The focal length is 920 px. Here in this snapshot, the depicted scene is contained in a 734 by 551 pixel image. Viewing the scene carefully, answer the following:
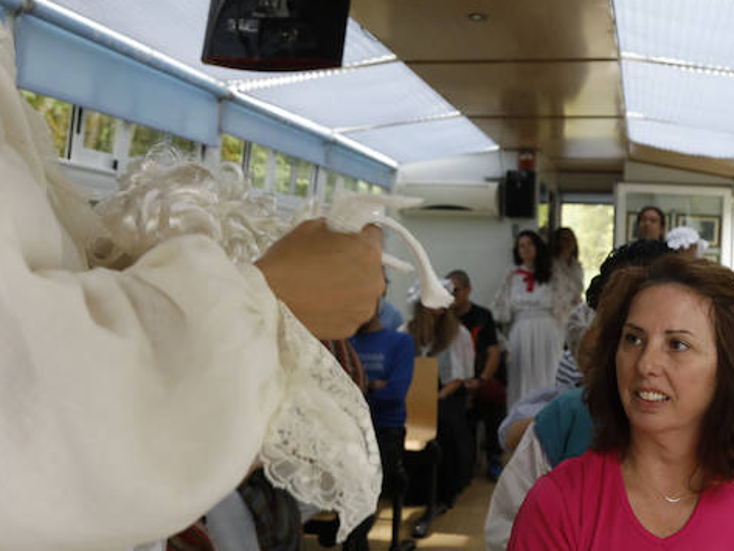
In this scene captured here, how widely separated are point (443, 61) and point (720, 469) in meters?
4.01

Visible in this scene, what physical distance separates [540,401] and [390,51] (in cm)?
271

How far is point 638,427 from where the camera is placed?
5.87 ft

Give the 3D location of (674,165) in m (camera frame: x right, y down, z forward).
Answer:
(3.31, -1.19, 9.68)

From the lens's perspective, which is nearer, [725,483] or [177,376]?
[177,376]

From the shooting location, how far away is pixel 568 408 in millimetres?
2294

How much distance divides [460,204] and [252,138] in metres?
4.08

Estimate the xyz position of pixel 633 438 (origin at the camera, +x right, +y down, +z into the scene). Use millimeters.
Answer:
(537, 327, 1826)

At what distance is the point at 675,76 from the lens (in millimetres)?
5448

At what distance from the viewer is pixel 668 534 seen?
5.55 ft

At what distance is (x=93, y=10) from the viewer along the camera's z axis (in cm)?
424

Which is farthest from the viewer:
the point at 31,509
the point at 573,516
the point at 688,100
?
the point at 688,100

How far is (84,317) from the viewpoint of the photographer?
23.4 inches

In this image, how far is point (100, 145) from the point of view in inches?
196

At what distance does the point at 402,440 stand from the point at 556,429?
9.35 ft

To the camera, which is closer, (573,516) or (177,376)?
(177,376)

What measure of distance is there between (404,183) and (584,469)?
28.3 ft

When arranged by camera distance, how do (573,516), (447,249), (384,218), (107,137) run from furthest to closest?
(447,249) > (107,137) > (573,516) > (384,218)

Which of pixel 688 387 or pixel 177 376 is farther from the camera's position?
pixel 688 387

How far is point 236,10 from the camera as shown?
3797 mm

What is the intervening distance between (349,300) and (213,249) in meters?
0.14

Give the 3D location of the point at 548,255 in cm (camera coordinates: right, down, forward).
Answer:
(143, -16, 717)

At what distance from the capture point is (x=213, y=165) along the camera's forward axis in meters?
0.92
